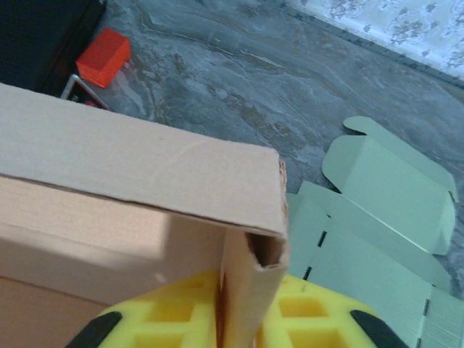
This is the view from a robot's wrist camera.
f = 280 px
Input: How far off is the small red block at column 104, row 56 from the fingertips in each gripper direction?
Output: 5.6 in left, 2.3 in up and 10.6 in forward
Input: Whether the paper box at column 376, row 217 is to the gripper's right. Yes or no?
Output: yes
Input: Distance from the jaw tips to the paper box at column 376, row 217 along the approach axis?
Output: 8.8 in
